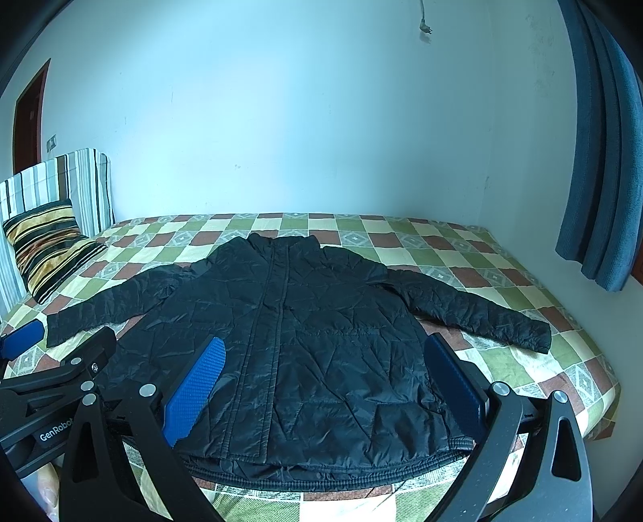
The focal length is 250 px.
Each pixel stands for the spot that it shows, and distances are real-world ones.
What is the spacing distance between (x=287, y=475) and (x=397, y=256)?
59.7cm

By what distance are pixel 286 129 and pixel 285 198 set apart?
0.273 meters

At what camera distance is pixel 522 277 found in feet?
1.947

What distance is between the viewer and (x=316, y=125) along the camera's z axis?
2.638ft

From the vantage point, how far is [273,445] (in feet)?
0.660

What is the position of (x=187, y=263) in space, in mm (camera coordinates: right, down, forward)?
(-389, -13, 609)

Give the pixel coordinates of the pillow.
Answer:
[44,245]

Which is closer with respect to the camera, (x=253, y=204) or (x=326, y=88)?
(x=326, y=88)

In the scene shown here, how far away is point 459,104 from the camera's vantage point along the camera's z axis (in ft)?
2.412

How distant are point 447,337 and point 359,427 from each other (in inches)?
10.22

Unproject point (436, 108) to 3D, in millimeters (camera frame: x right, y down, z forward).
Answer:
(429, -633, 755)

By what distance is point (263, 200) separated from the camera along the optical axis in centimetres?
93.6

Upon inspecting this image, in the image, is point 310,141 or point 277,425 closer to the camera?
point 277,425

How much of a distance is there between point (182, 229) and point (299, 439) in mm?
859

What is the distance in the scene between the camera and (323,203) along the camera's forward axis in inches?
37.31

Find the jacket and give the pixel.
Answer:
(306, 341)

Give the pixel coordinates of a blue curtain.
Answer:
(603, 141)

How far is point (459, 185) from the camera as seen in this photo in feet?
2.972

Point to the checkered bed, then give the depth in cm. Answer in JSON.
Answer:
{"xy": [523, 374], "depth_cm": 30.2}

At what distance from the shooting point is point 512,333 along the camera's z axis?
37.2 cm
